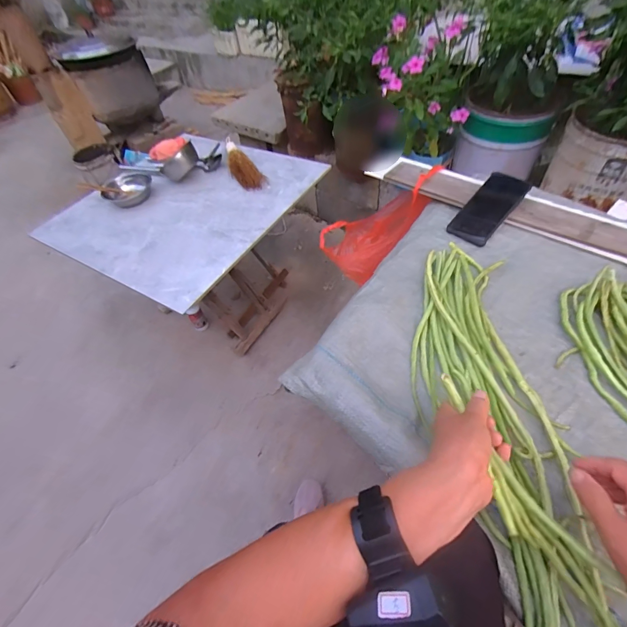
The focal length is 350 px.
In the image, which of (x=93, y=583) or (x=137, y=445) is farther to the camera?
(x=137, y=445)

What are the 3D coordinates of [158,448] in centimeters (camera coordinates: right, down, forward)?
(-53.5, 46.4, 119.4)

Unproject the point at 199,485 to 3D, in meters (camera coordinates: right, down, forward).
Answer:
(-0.377, 0.569, 1.145)

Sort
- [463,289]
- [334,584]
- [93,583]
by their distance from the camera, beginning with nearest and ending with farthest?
[334,584], [463,289], [93,583]

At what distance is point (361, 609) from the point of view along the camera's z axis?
9.76 inches

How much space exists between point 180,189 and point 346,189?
768mm

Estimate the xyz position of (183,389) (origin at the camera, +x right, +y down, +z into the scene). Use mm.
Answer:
(-507, 298, 1356)

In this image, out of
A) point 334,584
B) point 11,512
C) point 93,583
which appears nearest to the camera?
point 334,584

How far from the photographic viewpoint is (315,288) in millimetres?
1623

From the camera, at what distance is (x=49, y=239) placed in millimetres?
1177

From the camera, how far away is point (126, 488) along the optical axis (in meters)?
1.113

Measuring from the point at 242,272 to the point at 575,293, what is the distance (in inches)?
46.36

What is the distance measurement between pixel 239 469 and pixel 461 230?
3.296 ft

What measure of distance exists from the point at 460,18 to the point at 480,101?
9.60 inches

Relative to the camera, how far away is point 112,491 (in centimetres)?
110.7

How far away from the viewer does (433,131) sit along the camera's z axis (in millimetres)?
1194

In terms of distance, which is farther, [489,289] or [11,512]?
[11,512]

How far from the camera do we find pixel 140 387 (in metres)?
1.384

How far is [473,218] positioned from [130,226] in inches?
42.43

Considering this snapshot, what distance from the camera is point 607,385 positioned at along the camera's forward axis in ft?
1.538

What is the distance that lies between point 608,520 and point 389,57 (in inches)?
47.43

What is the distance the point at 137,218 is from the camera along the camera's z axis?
1.217 metres

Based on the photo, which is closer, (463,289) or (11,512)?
(463,289)
